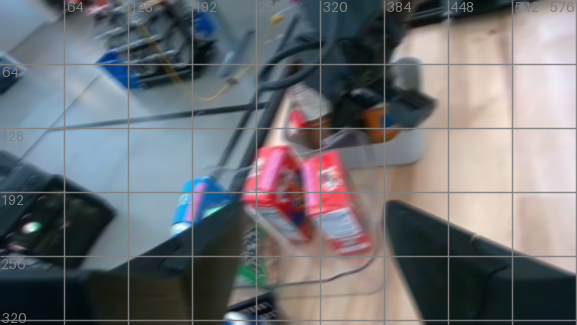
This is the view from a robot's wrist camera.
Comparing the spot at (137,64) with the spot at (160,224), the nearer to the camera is the spot at (160,224).
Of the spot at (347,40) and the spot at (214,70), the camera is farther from the spot at (214,70).
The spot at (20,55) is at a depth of 564 cm.
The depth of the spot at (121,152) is 281 cm.
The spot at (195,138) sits 241 cm from the camera.
